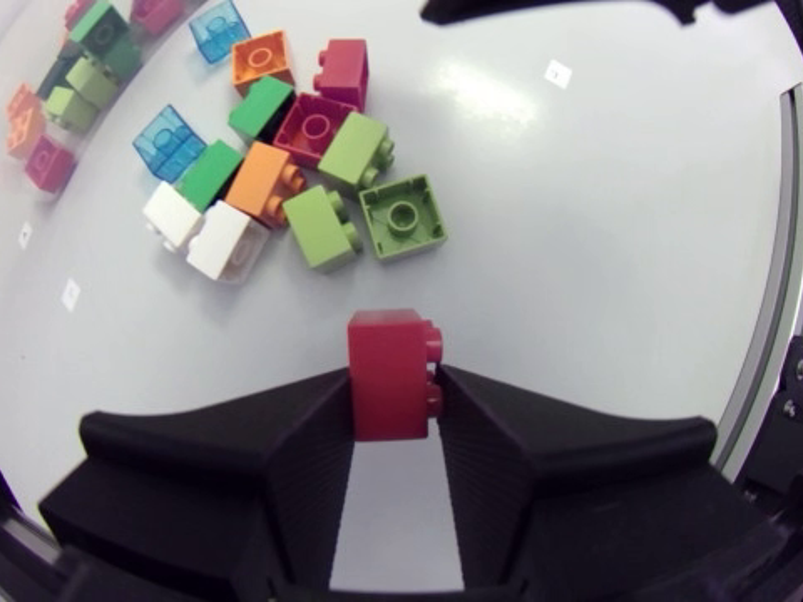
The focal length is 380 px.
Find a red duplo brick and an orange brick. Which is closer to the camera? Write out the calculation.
Red duplo brick: pixel (397, 340), depth ≈ 9.3 cm
Orange brick: pixel (270, 181), depth ≈ 15.6 cm
Compare the depths: 9.3 < 15.6
Closer: red duplo brick
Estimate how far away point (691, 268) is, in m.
0.186
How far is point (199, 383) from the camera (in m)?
0.177
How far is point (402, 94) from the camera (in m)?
0.193
